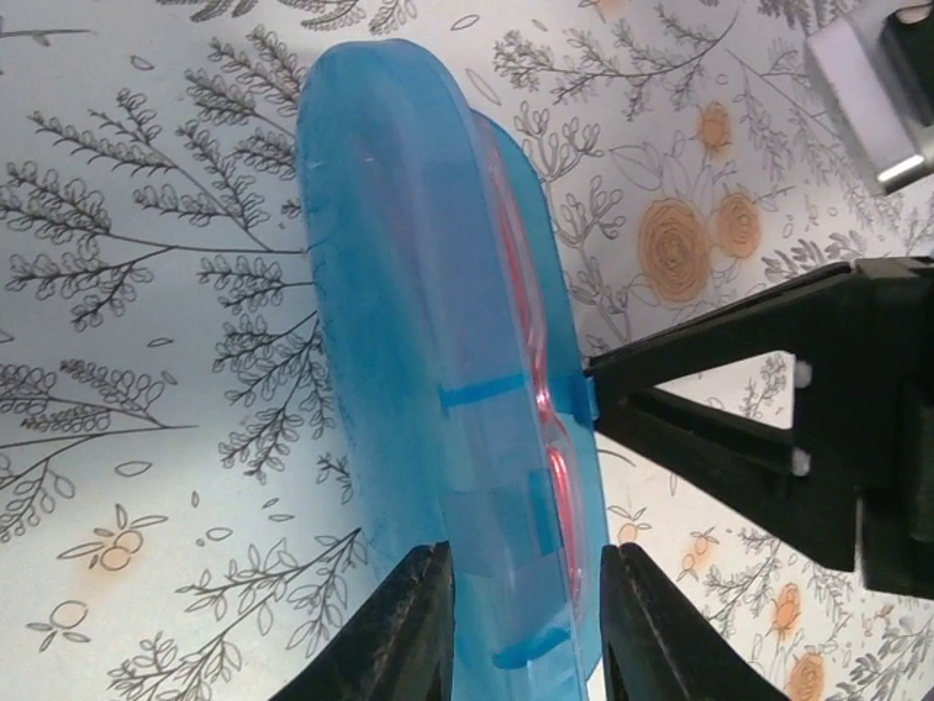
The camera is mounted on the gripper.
Operator: Is the blue case seen at (450, 335) at a distance of less than 7 cm from the tips of the gripper fingers?
Robot: Yes
